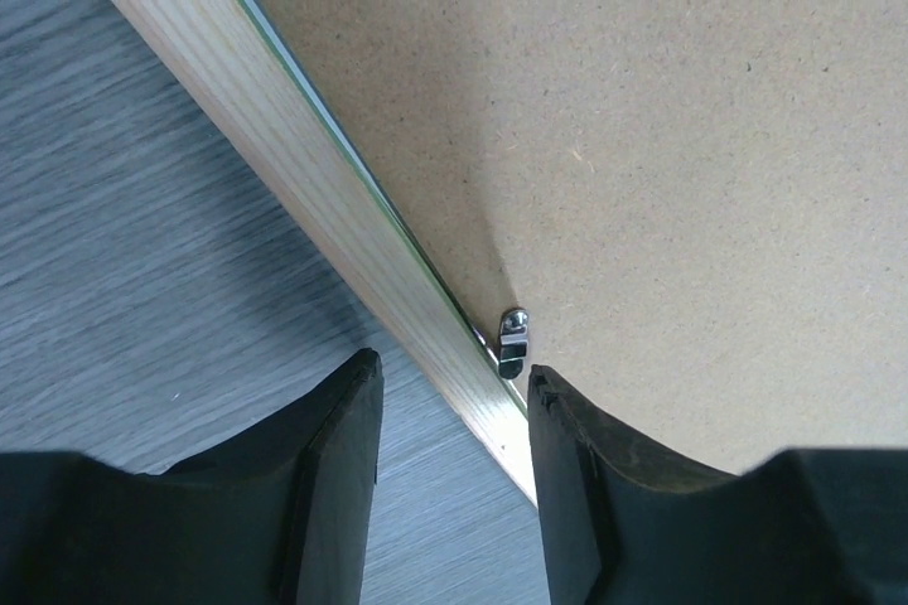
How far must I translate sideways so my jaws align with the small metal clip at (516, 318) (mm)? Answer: About 17 millimeters to the right.
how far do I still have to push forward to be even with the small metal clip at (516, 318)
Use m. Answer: 0.010 meters ahead.
